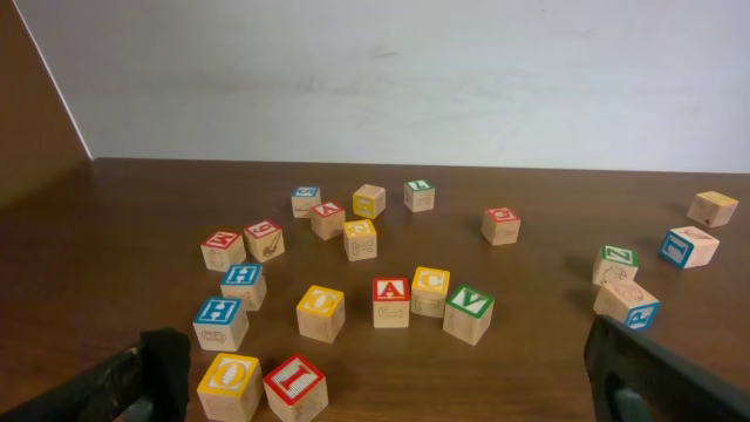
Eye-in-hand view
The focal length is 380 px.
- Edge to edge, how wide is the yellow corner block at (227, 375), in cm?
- My estimate is 3.1 centimetres.
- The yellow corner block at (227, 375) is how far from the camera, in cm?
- Roughly 25.0 centimetres.
